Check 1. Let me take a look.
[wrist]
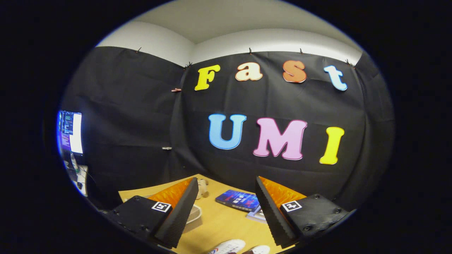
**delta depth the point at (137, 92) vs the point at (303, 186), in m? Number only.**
0.227

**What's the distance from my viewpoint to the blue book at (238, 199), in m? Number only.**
0.580

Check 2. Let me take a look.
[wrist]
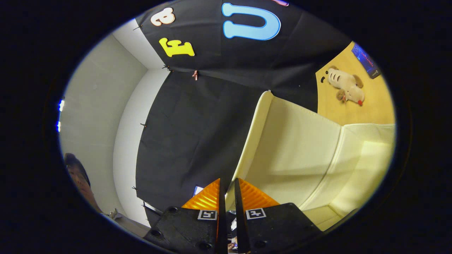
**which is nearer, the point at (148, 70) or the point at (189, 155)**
point at (189, 155)

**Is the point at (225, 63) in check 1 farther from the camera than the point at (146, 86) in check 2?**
No.

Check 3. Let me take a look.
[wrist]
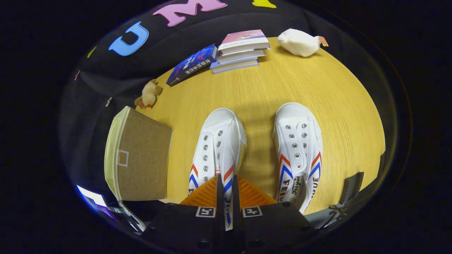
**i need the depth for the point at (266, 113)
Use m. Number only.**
0.248

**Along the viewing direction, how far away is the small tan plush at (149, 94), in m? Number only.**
0.465

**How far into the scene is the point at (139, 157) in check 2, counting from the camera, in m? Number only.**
1.131

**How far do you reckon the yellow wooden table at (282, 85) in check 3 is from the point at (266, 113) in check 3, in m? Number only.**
0.108

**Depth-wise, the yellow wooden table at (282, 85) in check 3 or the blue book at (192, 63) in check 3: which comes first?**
yellow wooden table

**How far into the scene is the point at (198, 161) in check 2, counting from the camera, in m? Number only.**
0.956

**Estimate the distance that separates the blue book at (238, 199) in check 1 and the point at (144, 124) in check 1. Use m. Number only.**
1.125

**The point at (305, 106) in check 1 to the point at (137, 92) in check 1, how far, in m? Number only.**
1.535

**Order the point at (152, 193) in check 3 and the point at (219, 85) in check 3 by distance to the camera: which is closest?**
point at (152, 193) in check 3

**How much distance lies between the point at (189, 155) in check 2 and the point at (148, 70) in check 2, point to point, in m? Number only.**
2.110

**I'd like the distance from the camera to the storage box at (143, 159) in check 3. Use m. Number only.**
0.230

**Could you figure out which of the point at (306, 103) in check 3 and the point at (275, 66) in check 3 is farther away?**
point at (275, 66) in check 3

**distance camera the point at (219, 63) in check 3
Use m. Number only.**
0.329

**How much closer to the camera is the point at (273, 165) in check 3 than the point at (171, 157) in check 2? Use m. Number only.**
0.818

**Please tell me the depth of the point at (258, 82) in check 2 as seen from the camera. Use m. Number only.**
0.870

